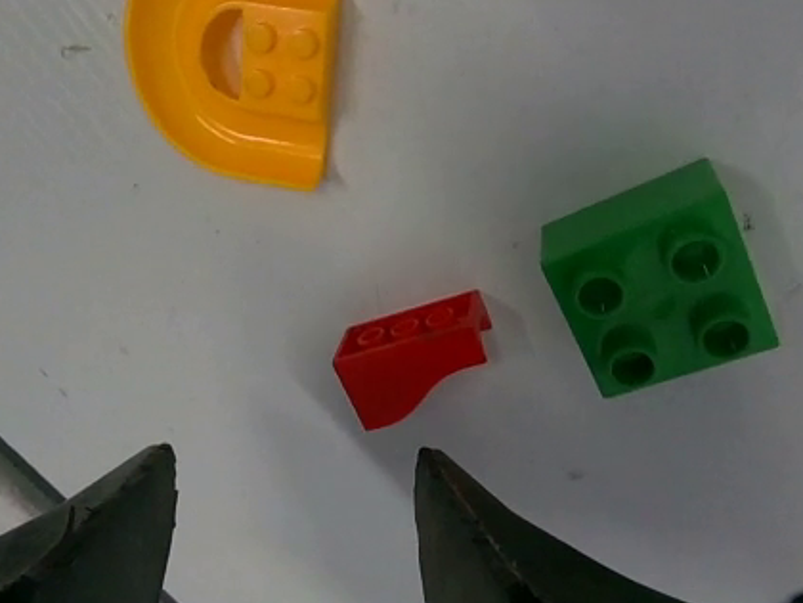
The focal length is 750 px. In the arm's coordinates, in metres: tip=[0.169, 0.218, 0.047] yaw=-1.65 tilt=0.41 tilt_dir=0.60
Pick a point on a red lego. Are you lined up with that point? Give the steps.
Red lego: pixel (410, 358)
Where the gripper would land: (341, 367)
Offset right in the picture ≈ 0.018 m
Offset up in the picture ≈ 0.013 m
Picture right, in the arm's axes = (cos(yaw), sin(yaw)) = (cos(-1.65), sin(-1.65)) = (-0.079, -0.997)
Picture up, in the arm's axes = (-sin(yaw), cos(yaw)) = (0.997, -0.079)
Move = offset right × picture right + offset up × picture up = 0.018 × (-0.079, -0.997) + 0.013 × (0.997, -0.079) = (0.012, -0.019) m
New position = tip + move = (0.169, 0.218) + (0.012, -0.019) = (0.181, 0.199) m
Length of the move = √(0.012² + (-0.019)²) = 0.022 m
Lined up (within 0.02 m)? 0.022 ≥ 0.02, so no
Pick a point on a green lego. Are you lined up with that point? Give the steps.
Green lego: pixel (658, 274)
Where the gripper would land: (341, 367)
Offset right in the picture ≈ 0.061 m
Offset up in the picture ≈ 0.040 m
Picture right, in the arm's axes = (cos(yaw), sin(yaw)) = (cos(-1.65), sin(-1.65)) = (-0.079, -0.997)
Picture up, in the arm's axes = (-sin(yaw), cos(yaw)) = (0.997, -0.079)
Move = offset right × picture right + offset up × picture up = 0.061 × (-0.079, -0.997) + 0.040 × (0.997, -0.079) = (0.035, -0.064) m
New position = tip + move = (0.169, 0.218) + (0.035, -0.064) = (0.204, 0.154) m
Length of the move = √(0.035² + (-0.064)²) = 0.073 m
Lined up (within 0.02 m)? 0.073 ≥ 0.02, so no
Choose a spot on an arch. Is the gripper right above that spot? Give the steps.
Arch: pixel (243, 41)
Where the gripper would land: (341, 367)
Offset right in the picture ≈ -0.017 m
Offset up in the picture ≈ 0.074 m
Picture right, in the arm's axes = (cos(yaw), sin(yaw)) = (cos(-1.65), sin(-1.65)) = (-0.079, -0.997)
Picture up, in the arm's axes = (-sin(yaw), cos(yaw)) = (0.997, -0.079)
Move = offset right × picture right + offset up × picture up = -0.017 × (-0.079, -0.997) + 0.074 × (0.997, -0.079) = (0.075, 0.011) m
New position = tip + move = (0.169, 0.218) + (0.075, 0.011) = (0.244, 0.229) m
Length of the move = √(0.075² + 0.011²) = 0.076 m
Lined up (within 0.02 m)? 0.076 ≥ 0.02, so no
